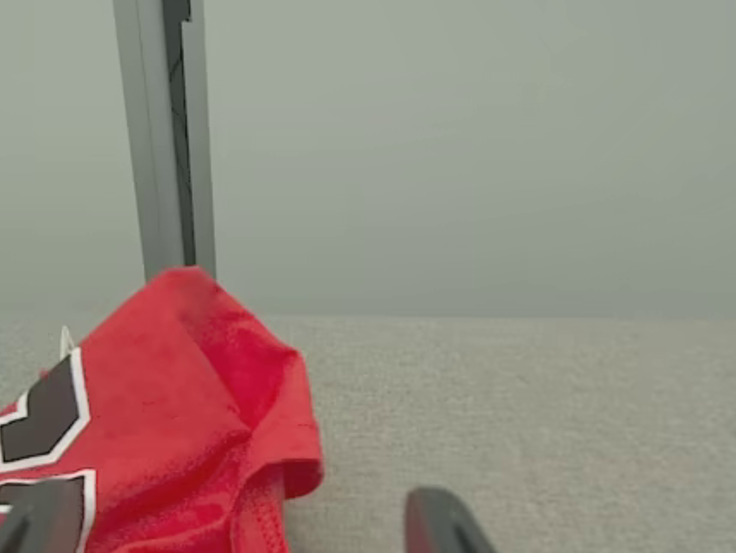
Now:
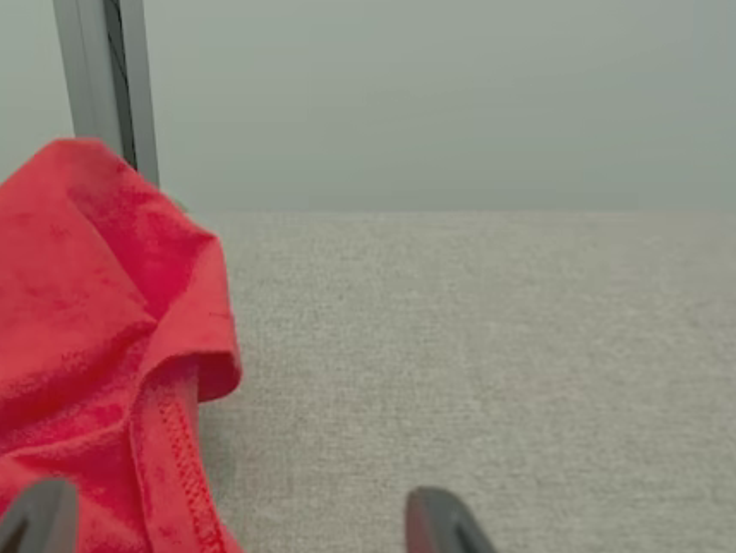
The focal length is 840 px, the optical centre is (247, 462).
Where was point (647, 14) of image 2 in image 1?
[683, 134]
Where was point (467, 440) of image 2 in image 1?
[525, 540]
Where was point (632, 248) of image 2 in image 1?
[674, 358]
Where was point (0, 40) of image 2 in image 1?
[77, 151]
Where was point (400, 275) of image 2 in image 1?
[456, 381]
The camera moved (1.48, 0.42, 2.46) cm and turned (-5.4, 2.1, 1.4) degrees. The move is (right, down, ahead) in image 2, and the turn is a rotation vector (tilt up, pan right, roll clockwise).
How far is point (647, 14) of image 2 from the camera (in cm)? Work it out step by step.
In image 1: (683, 134)
Lens distortion: too large to triangulate
Depth by eye ≈ 59.2 cm
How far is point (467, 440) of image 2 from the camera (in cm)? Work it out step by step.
In image 1: (525, 540)
Lens distortion: small
With the camera's turn undone = (525, 540) rotated by (5.4, -2.1, -1.4) degrees = (491, 454)
Parallax in x = 491 - 467 = 24 px
Pixels from centre = 491 - 247 = 244 px
Depth = (focal length * move right - pixels from centre * move ahead) / parallax = (840 * 1.48 - 244 * 2.46) / 24 = (1243.2 - 600.24) / 24 = 642.96 / 24 = 26.8 cm
